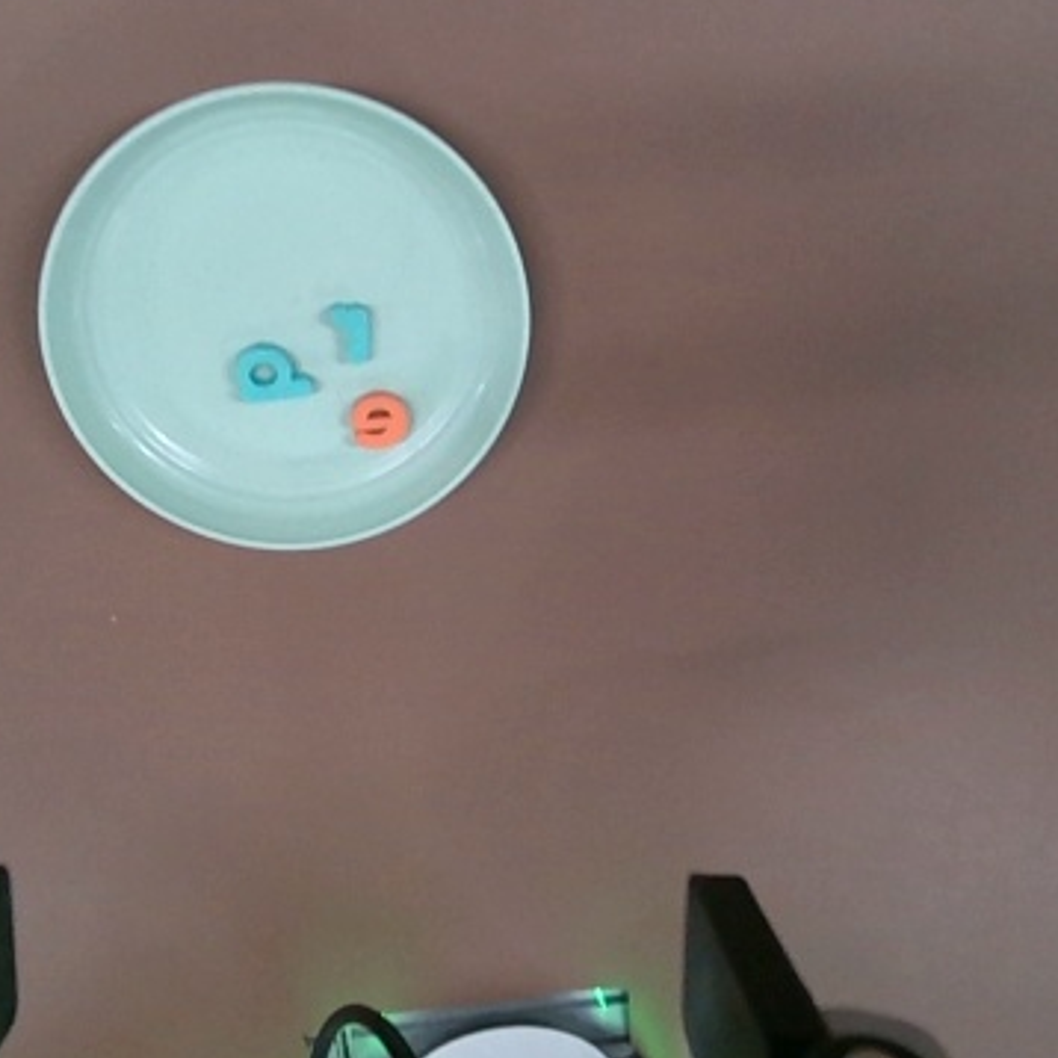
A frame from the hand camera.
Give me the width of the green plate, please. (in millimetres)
197
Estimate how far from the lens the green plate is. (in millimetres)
475
